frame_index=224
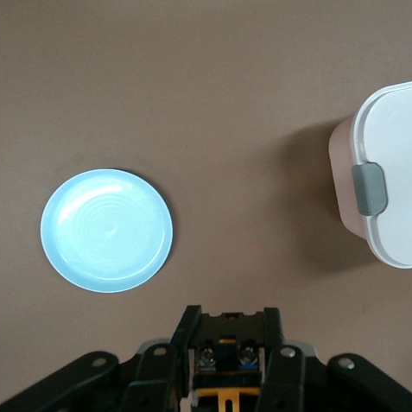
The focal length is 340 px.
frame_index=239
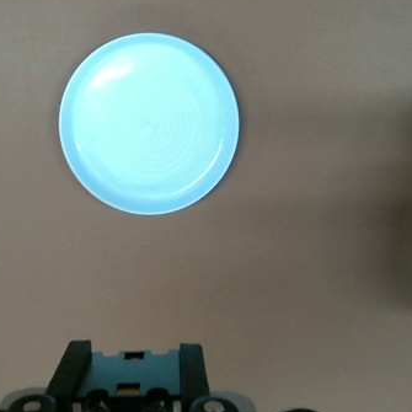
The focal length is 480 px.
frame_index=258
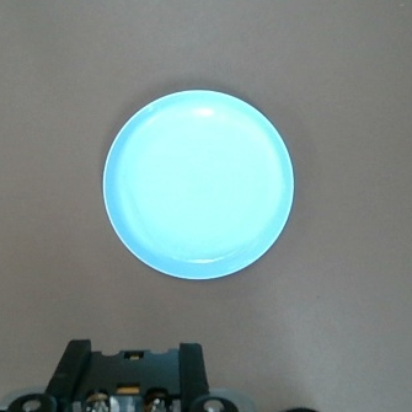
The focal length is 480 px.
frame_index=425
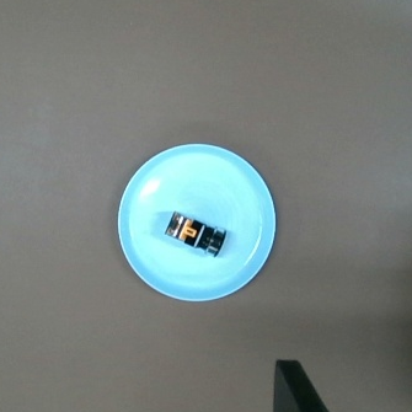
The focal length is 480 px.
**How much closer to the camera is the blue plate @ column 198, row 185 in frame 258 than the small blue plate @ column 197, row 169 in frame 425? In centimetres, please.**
9.6 cm

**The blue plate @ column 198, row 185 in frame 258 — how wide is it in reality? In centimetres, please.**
approx. 18.7 cm

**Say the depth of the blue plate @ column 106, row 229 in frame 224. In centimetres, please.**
approx. 50.5 cm

